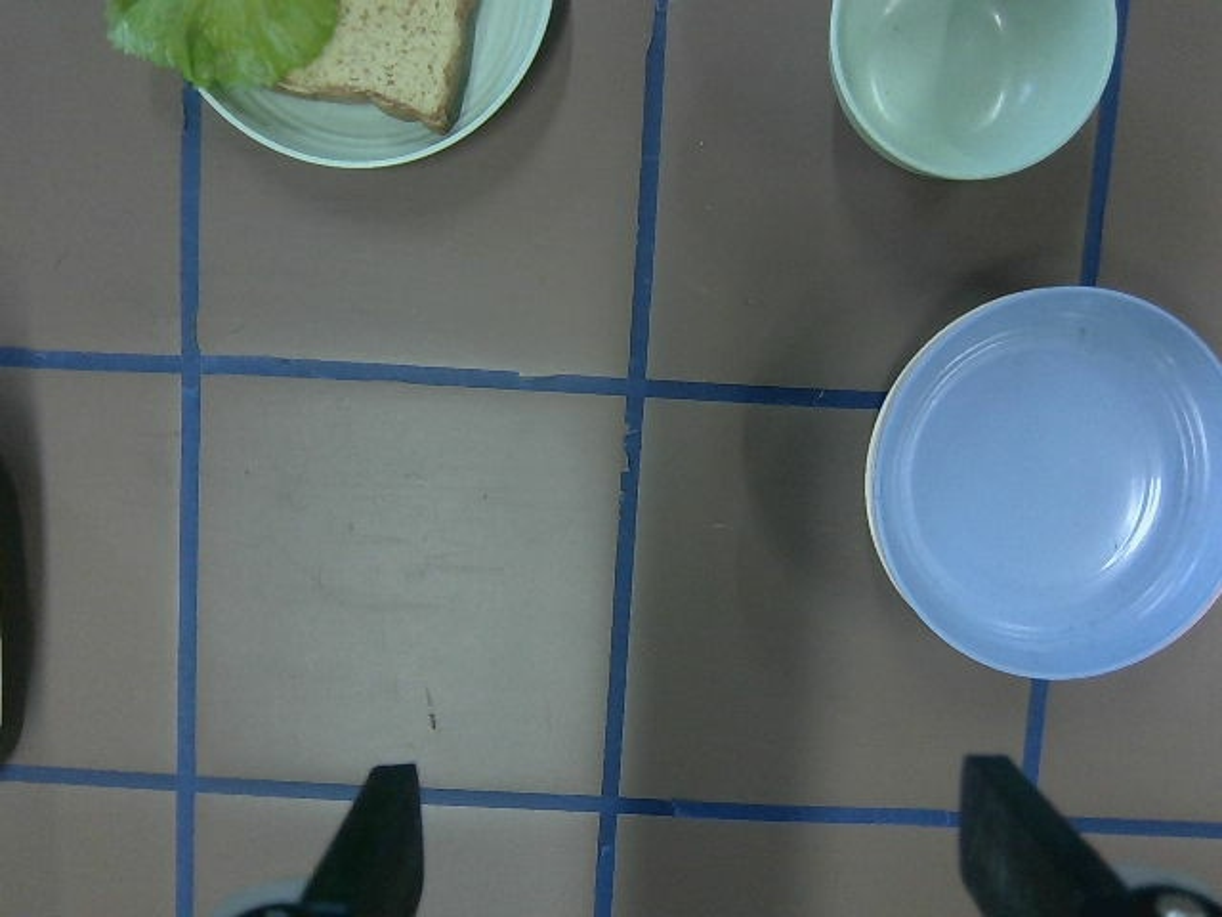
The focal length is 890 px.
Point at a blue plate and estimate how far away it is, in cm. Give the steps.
Location: (1045, 491)
Edge pixels: (1044, 289), (1044, 677)
Span in the image = 677 - 289 = 388 px
Physical span ≈ 20.4 cm
Depth = focal length * physical span / span in the image = 890 * 20.4 / 388 = 46.8 cm
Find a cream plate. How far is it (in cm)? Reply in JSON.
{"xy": [340, 134], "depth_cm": 46.2}
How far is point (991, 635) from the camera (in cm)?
48.4
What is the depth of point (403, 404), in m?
0.488
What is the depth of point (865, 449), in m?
0.494
